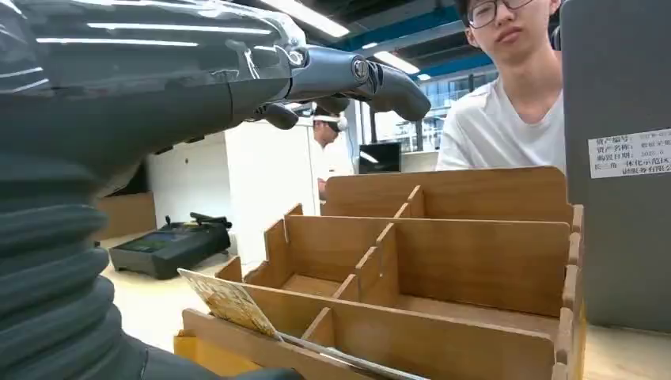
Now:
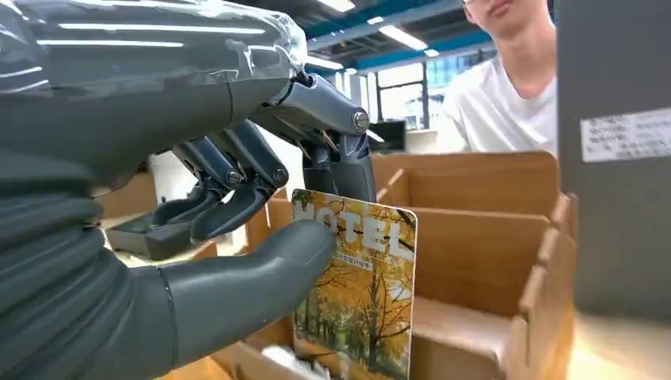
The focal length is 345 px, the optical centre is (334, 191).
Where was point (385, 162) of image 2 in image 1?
[400, 179]
